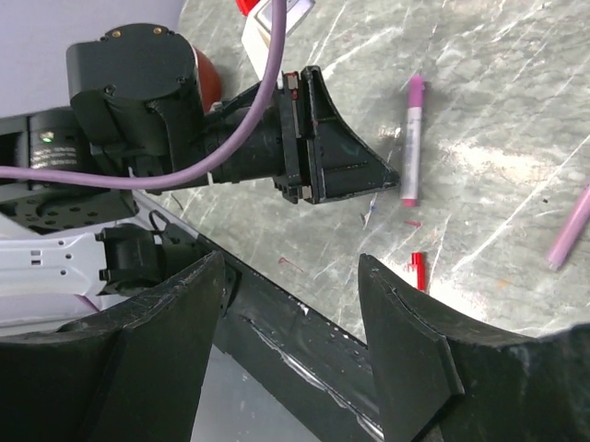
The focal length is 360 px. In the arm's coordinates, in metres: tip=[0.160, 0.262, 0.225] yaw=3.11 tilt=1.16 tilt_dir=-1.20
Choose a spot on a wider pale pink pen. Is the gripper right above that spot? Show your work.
Wider pale pink pen: pixel (556, 260)
Spot straight below the gripper: (464, 264)
Gap right in the picture ≈ 0.066 m
Gap up in the picture ≈ 0.003 m
Picture right, in the arm's axes = (cos(yaw), sin(yaw)) = (cos(3.11), sin(3.11)) = (-1.000, 0.032)
Picture up, in the arm's axes = (-sin(yaw), cos(yaw)) = (-0.032, -1.000)
Move = gap right · picture right + gap up · picture up = 0.066 · (-1.000, 0.032) + 0.003 · (-0.032, -1.000) = (-0.066, -0.001) m
Goal = tip + move = (0.160, 0.262) + (-0.066, -0.001) = (0.094, 0.261) m
Length of the move = √((-0.066)² + (-0.001)²) = 0.066 m
Lined up (within 0.02 m)? 0.066 ≥ 0.02, so no
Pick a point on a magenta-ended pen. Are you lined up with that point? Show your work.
Magenta-ended pen: pixel (410, 172)
Spot straight below the gripper: (464, 264)
Gap right in the picture ≈ -0.044 m
Gap up in the picture ≈ 0.088 m
Picture right, in the arm's axes = (cos(yaw), sin(yaw)) = (cos(3.11), sin(3.11)) = (-1.000, 0.032)
Picture up, in the arm's axes = (-sin(yaw), cos(yaw)) = (-0.032, -1.000)
Move = gap right · picture right + gap up · picture up = -0.044 · (-1.000, 0.032) + 0.088 · (-0.032, -1.000) = (0.041, -0.089) m
Goal = tip + move = (0.160, 0.262) + (0.041, -0.089) = (0.201, 0.173) m
Length of the move = √(0.041² + (-0.089)²) = 0.098 m
Lined up (within 0.02 m)? 0.098 ≥ 0.02, so no
